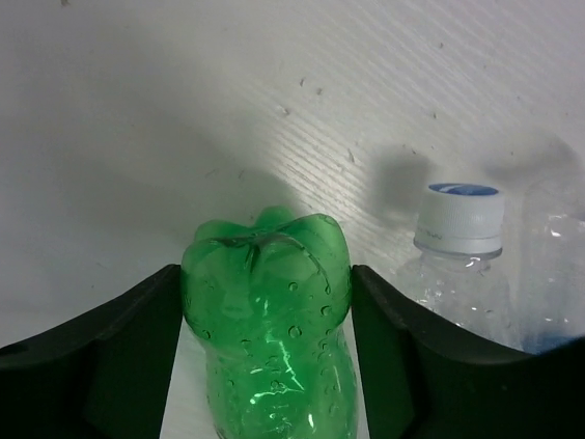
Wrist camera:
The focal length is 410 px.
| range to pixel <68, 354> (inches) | 2.7 |
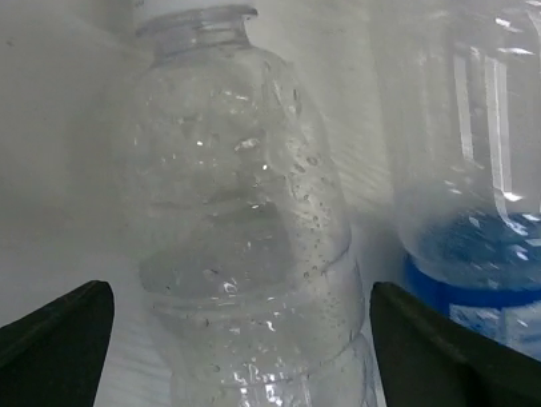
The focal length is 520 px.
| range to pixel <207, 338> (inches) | 6.8 |
